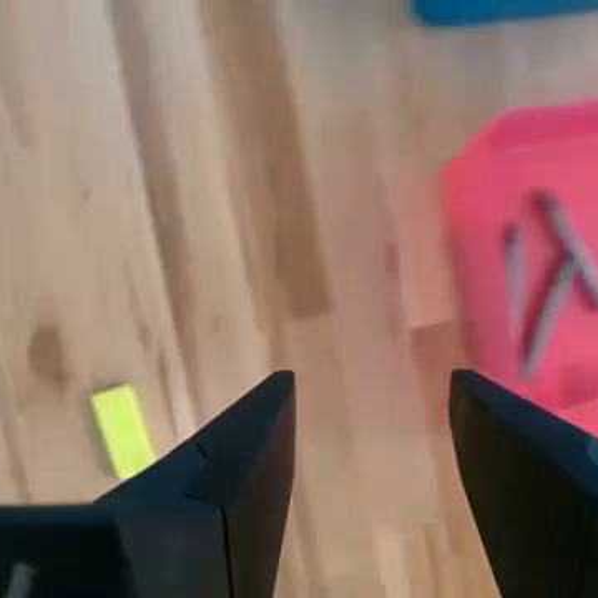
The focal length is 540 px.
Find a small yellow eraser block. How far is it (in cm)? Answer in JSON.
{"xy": [117, 409], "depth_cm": 28.0}
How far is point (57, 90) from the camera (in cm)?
27.0
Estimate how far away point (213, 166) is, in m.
0.287
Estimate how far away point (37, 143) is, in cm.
26.8
